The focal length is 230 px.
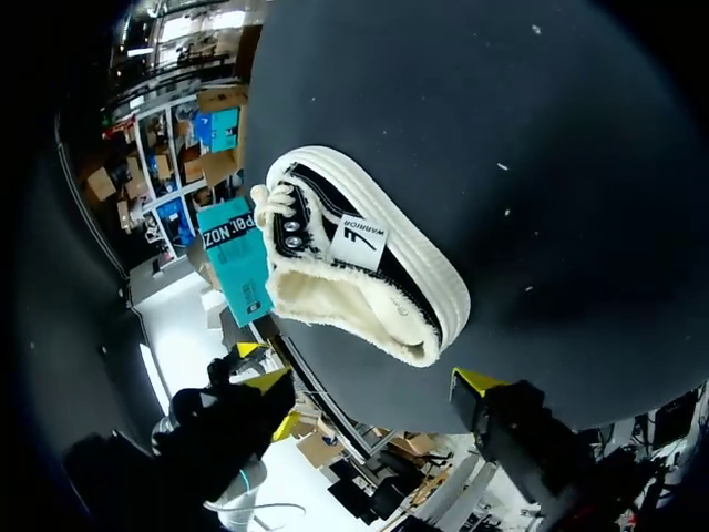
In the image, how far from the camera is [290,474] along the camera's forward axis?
2187mm

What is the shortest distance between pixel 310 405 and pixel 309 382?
0.213m

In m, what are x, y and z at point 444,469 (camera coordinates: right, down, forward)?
(0.835, 2.045, 1.860)

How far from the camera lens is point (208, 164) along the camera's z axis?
1224 mm

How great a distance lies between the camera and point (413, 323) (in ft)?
0.507

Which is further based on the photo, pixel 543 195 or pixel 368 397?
pixel 368 397

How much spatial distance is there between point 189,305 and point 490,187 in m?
4.232

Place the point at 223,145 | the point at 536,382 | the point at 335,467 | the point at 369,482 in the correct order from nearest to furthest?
1. the point at 536,382
2. the point at 223,145
3. the point at 369,482
4. the point at 335,467

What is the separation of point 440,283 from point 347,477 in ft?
10.850

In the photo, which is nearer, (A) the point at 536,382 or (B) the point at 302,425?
(A) the point at 536,382

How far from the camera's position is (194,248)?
7.443ft

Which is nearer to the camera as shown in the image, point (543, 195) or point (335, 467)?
point (543, 195)

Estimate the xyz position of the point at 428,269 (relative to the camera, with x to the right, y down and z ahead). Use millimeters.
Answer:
(42, -10, 163)

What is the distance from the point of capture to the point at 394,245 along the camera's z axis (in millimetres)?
165

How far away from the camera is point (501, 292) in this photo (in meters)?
0.144

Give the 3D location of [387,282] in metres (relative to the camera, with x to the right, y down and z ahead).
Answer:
(0.012, -0.001, 0.152)

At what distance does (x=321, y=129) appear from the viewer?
0.208m

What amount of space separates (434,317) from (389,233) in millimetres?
69

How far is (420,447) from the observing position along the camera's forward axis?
1535 mm

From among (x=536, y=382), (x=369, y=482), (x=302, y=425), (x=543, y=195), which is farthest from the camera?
(x=369, y=482)

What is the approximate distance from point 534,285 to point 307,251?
15.0cm

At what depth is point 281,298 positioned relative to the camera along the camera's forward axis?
19.4 cm
